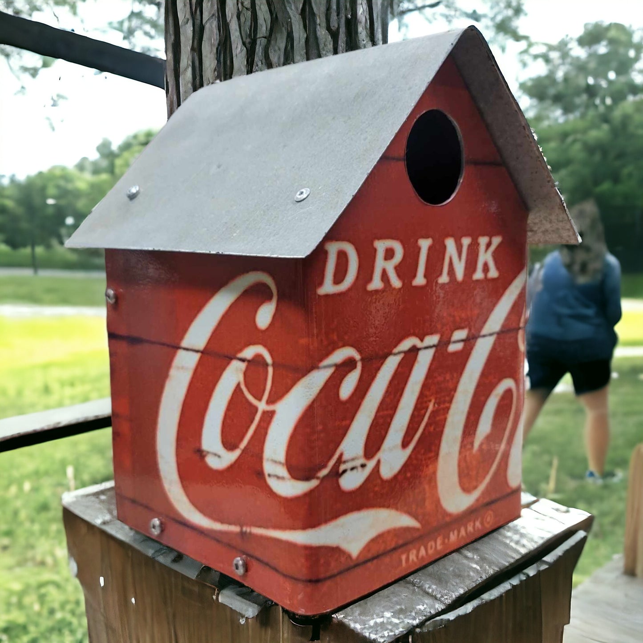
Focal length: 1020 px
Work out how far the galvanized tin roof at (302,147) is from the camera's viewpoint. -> approximately 41 cm
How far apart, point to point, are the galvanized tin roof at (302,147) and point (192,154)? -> approximately 6 cm
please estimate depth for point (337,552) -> approximately 40 cm
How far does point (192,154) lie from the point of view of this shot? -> approximately 45 cm
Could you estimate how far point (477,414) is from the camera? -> approximately 46 cm
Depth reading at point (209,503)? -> approximately 43 cm
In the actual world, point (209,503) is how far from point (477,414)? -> approximately 12 cm
